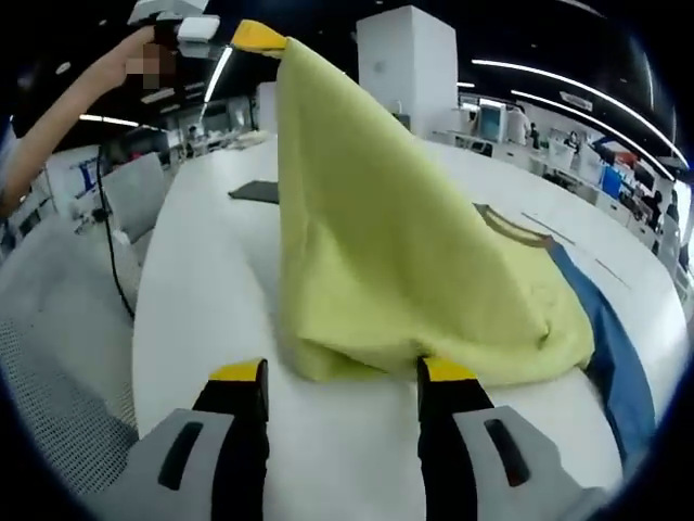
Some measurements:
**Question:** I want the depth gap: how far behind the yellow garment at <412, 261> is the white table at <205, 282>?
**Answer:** 74 mm, approximately.

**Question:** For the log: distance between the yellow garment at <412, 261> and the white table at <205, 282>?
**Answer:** 193 mm or so.

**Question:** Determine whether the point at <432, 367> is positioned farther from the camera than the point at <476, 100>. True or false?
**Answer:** false

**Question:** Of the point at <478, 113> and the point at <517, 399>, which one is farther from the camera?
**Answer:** The point at <478, 113>.

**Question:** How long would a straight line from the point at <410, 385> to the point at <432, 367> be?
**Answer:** About 35 mm, straight-line.

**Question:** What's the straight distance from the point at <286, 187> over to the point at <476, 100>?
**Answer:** I'd say 7395 mm.

